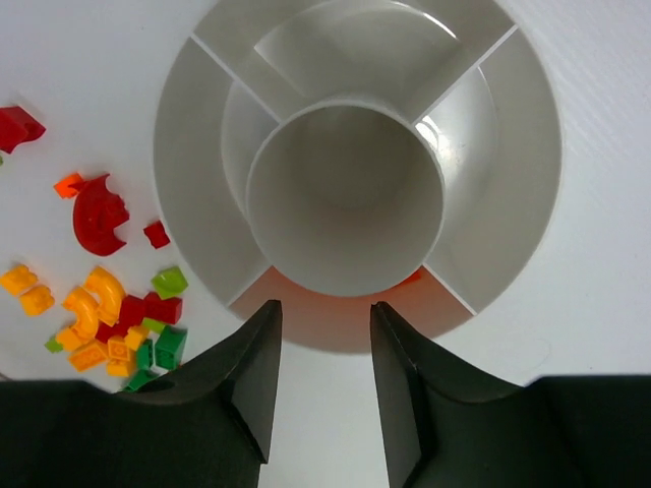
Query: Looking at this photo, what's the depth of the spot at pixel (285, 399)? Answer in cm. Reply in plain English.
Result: 30.9 cm or so.
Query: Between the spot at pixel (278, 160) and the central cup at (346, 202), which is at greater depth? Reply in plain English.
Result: The central cup at (346, 202), I'd say.
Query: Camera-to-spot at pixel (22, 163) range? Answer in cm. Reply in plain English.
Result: Estimated at 25.1 cm.
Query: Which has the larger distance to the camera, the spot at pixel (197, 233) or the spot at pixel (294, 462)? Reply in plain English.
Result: It would be the spot at pixel (294, 462).
